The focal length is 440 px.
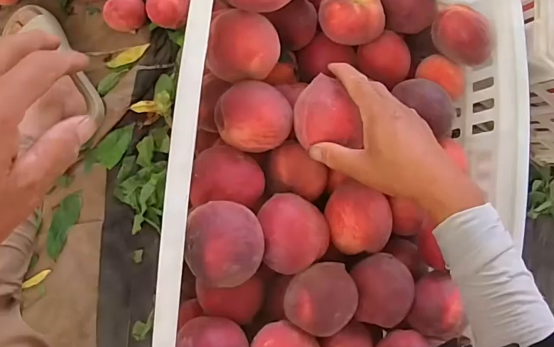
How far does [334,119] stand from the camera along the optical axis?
0.387 metres

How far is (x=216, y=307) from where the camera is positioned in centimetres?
40.0

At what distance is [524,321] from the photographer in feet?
0.865

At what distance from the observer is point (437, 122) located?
1.388 ft

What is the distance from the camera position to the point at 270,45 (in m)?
0.392

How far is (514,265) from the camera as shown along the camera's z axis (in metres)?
0.285

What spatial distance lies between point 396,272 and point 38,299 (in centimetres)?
49.0

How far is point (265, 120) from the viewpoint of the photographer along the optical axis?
38.6cm

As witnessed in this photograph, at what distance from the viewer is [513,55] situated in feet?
1.391

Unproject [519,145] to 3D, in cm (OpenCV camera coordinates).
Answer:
(25.1, -4.3, 40.7)

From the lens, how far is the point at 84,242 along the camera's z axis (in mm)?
571

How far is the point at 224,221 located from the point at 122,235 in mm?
294

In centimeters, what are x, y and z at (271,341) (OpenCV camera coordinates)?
(-0.3, 14.6, 36.5)

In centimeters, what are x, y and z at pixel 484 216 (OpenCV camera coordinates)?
(15.2, 2.4, 29.5)
